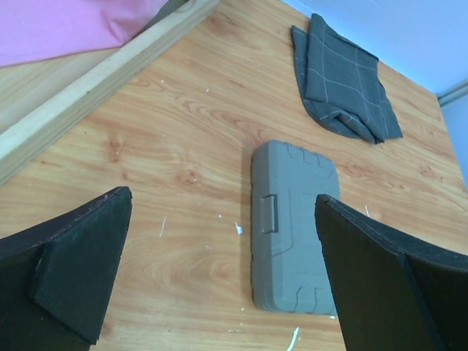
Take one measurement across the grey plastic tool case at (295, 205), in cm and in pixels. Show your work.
Physical size ~ 19.3 cm
Edge pixels: (294, 311), (296, 147)
Size in pixels = sqrt((296 - 294)**2 + (311 - 147)**2) = 164 px
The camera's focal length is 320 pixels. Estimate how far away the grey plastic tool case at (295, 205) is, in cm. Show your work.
Depth = focal length * physical size / size in pixels = 320 * 19.3 / 164 = 37.7 cm
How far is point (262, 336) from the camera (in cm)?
33.7
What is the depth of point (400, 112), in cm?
70.5
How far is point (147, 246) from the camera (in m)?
0.313
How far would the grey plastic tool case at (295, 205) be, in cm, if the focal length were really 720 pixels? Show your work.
Depth = focal length * physical size / size in pixels = 720 * 19.3 / 164 = 84.7 cm
